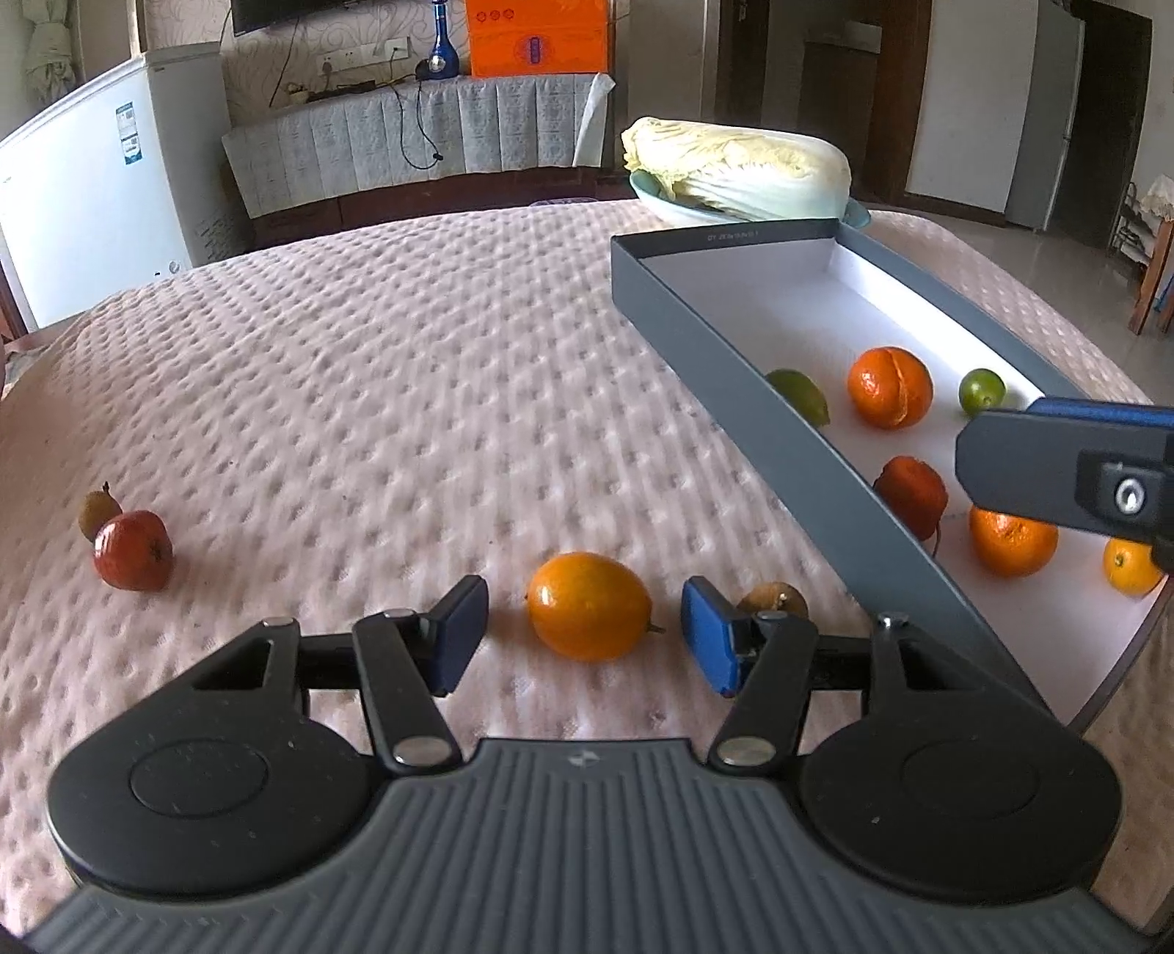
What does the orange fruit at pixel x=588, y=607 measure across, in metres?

0.035

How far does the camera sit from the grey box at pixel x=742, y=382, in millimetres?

201

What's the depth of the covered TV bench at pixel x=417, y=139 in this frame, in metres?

1.378

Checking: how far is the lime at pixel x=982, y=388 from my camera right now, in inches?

8.6

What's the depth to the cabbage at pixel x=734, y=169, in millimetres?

372

